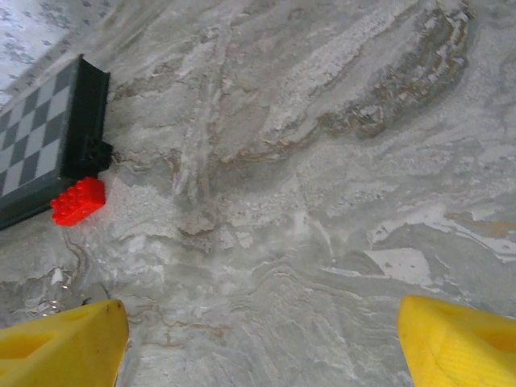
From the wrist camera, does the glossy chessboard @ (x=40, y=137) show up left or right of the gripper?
Left
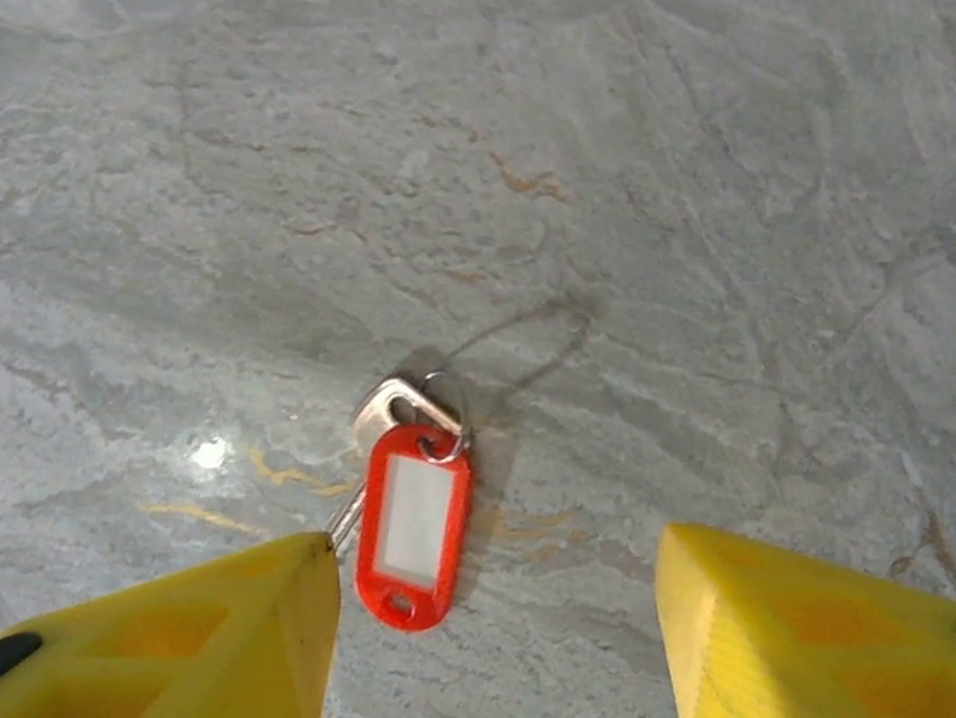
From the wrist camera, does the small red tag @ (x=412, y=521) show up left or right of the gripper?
Left
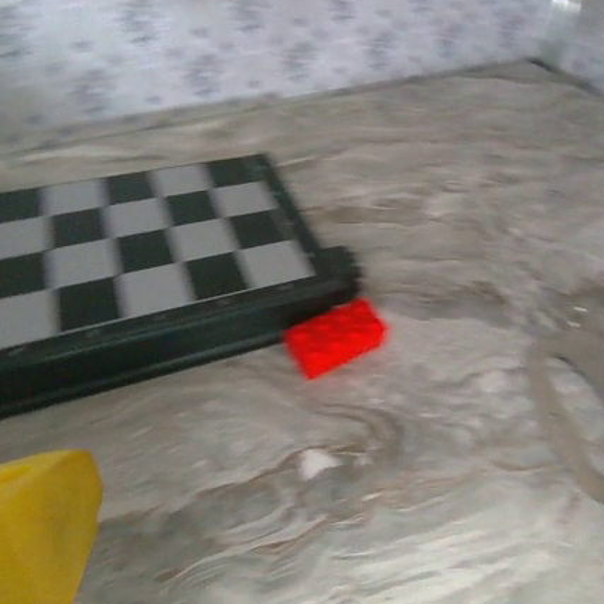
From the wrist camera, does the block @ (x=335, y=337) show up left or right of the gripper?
Left
